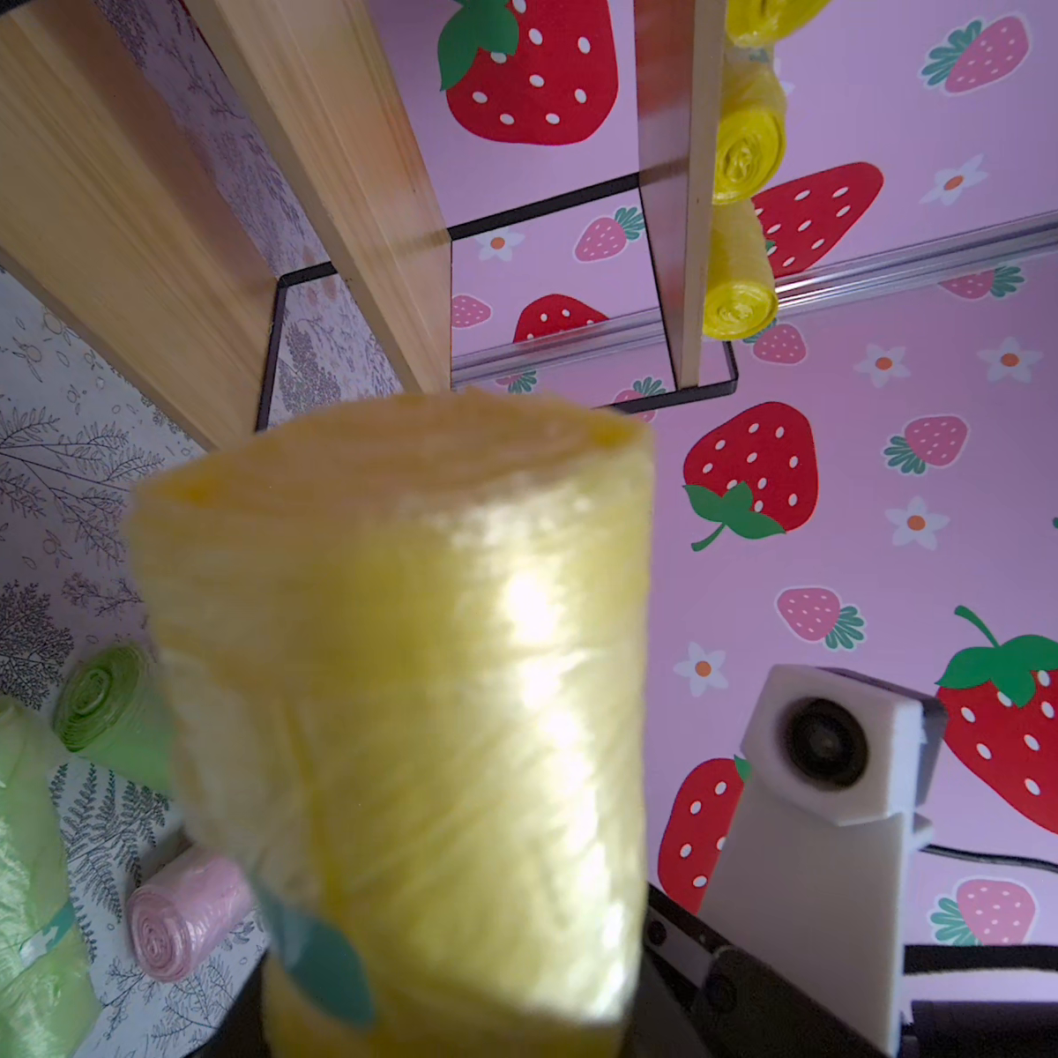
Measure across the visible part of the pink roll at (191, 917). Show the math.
Physical size ≈ 4.9 cm
Edges: (156, 874), (215, 948)
Size in the image = √((215 − 156)² + (948 − 874)²) = 95 px
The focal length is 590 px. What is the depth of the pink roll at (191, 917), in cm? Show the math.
Depth = focal length × physical size / size in the image = 590 × 4.9 / 95 = 30.4 cm
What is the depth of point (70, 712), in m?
0.287
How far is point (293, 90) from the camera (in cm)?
24.9
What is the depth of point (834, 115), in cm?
60.1
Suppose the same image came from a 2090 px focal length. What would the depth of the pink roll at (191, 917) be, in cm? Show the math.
Depth = focal length × physical size / size in the image = 2090 × 4.9 / 95 = 107.8 cm
